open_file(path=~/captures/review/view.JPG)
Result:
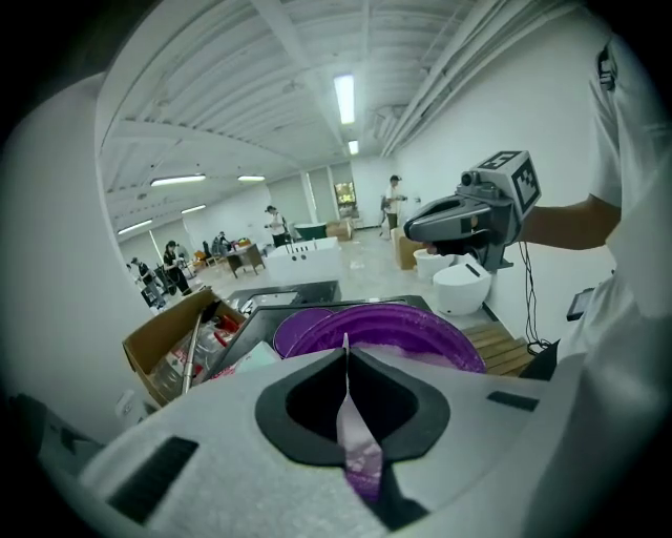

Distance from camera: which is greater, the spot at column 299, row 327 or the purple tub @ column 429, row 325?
the spot at column 299, row 327
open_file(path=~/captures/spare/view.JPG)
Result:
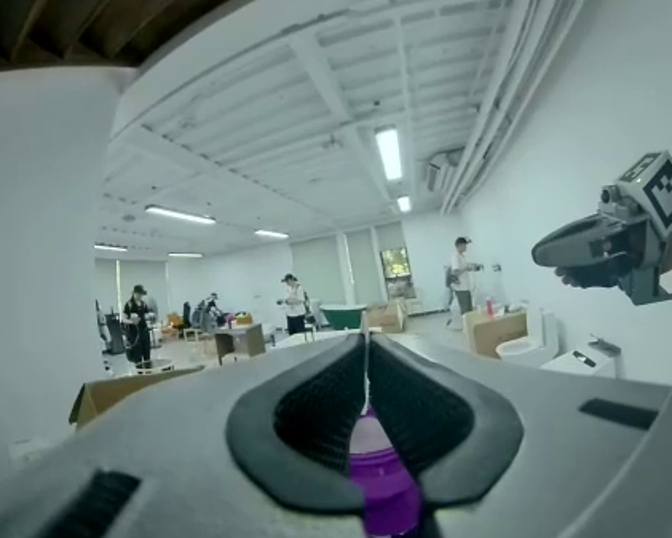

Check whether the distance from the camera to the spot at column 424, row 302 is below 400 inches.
yes
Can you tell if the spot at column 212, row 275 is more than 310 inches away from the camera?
no
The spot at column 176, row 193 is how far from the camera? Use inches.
121.3 inches
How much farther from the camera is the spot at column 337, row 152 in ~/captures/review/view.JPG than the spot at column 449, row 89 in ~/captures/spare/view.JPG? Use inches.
103.8 inches
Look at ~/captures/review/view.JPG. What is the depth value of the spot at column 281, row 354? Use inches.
12.3 inches
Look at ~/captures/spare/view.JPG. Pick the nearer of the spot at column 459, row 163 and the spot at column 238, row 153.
the spot at column 238, row 153
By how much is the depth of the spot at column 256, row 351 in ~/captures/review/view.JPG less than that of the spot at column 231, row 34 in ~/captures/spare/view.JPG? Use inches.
21.2 inches
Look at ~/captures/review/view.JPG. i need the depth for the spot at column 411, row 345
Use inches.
6.7 inches
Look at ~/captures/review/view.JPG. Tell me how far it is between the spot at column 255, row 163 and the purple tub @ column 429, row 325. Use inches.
191.7 inches
